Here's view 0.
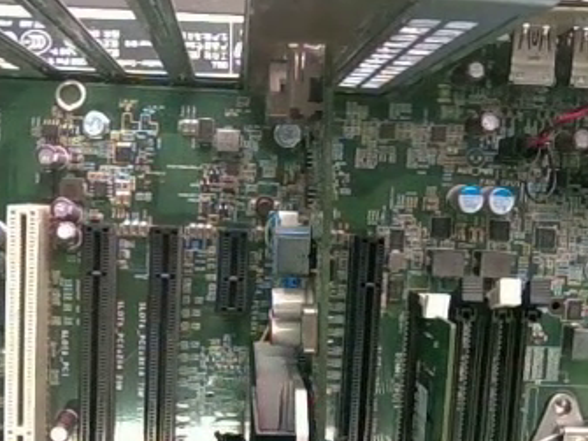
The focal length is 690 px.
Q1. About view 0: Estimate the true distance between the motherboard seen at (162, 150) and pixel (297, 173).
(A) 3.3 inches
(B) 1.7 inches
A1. (B) 1.7 inches

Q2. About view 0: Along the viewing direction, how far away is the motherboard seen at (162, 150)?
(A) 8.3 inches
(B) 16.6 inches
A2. (A) 8.3 inches

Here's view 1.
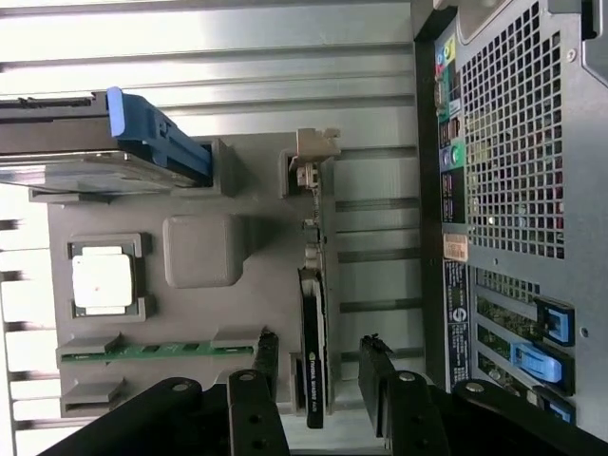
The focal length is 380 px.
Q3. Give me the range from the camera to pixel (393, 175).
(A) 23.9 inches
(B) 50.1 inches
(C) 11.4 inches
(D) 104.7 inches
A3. (C) 11.4 inches

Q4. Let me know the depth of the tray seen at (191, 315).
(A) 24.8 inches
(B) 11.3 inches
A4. (B) 11.3 inches

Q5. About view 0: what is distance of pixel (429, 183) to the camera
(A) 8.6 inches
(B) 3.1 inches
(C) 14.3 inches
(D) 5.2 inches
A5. (A) 8.6 inches

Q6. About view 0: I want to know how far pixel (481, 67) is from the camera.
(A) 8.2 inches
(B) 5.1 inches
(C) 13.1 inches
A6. (A) 8.2 inches

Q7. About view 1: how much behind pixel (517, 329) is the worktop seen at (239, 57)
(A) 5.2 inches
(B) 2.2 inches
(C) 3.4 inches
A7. (C) 3.4 inches

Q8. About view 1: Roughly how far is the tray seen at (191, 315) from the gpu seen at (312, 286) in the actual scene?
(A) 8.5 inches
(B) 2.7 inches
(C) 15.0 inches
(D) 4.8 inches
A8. (D) 4.8 inches

